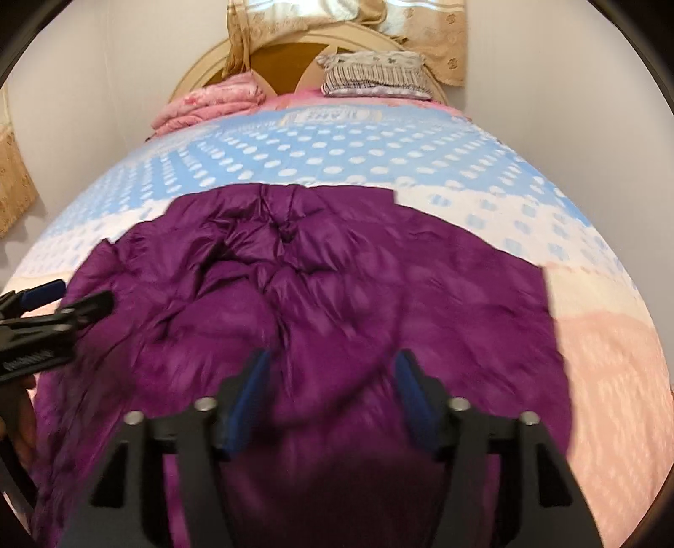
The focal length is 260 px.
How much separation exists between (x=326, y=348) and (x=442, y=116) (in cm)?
90.0

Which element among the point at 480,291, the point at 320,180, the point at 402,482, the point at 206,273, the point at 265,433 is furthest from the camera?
the point at 320,180

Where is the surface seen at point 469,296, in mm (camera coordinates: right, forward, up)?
(96, 160, -6)

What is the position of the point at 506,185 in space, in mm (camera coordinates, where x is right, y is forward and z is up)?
(292, 328, 169)

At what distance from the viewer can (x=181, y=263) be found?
20.2cm

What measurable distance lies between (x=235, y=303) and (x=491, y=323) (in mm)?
173

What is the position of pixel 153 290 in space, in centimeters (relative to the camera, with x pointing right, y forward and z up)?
(-15.2, 18.5, -0.3)

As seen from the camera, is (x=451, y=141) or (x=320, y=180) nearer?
(x=320, y=180)

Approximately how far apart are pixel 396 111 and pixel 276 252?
31.26 inches

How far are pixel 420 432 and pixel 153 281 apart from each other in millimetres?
228

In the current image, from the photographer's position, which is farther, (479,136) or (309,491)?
(479,136)

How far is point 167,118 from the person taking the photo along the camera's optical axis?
0.877 metres

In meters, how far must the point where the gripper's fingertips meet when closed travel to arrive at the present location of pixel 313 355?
0.019

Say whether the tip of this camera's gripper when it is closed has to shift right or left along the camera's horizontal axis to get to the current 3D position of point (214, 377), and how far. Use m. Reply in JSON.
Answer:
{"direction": "left", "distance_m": 0.068}

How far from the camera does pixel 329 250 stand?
0.193 meters

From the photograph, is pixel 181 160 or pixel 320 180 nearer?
pixel 320 180

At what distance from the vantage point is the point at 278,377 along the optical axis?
5.32 inches

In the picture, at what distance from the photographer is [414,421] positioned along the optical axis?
8.1 centimetres

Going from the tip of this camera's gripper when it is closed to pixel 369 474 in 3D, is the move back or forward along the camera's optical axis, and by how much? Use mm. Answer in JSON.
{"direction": "back", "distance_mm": 34}

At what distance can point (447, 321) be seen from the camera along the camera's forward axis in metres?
0.151

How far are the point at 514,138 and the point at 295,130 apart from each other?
1590 millimetres

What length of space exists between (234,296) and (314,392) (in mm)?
90

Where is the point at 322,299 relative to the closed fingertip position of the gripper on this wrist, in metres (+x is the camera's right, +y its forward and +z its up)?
(-0.006, 0.045, 0.029)

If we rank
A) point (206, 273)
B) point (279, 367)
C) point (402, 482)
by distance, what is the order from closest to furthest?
point (402, 482) < point (279, 367) < point (206, 273)

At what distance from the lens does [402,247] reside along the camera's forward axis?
0.207m

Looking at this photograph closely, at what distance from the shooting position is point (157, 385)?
128mm

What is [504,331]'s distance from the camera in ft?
0.447
